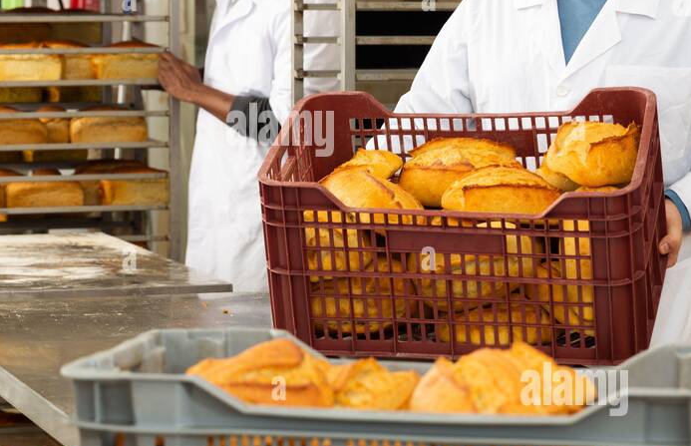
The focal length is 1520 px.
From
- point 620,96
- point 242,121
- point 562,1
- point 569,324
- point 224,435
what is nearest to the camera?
point 224,435

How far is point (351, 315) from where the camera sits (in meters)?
1.78

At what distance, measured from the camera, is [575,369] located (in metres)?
1.43

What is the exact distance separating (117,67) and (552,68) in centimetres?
227

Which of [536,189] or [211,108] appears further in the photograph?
[211,108]

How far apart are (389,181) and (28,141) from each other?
280 cm

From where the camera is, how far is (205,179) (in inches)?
180

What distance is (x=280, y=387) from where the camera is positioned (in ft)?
4.28

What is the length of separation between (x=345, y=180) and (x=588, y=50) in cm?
78

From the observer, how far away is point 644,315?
1763 mm

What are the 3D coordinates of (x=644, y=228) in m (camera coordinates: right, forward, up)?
(0.35, 1.79, -0.01)

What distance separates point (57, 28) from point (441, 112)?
2576 millimetres

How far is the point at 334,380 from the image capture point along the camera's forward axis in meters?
1.36

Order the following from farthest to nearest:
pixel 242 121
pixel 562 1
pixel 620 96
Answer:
1. pixel 242 121
2. pixel 562 1
3. pixel 620 96

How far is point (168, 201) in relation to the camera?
4.71 m

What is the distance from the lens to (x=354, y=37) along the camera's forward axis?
3888 mm

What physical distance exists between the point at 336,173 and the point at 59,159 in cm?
314

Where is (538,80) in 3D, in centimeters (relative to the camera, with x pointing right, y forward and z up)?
(32, 253, 24)

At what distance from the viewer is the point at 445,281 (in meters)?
1.75

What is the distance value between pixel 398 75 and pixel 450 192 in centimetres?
245

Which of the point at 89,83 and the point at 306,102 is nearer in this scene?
the point at 306,102

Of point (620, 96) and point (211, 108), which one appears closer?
point (620, 96)

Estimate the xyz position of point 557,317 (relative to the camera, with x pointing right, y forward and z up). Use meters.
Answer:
(0.24, 1.74, -0.11)
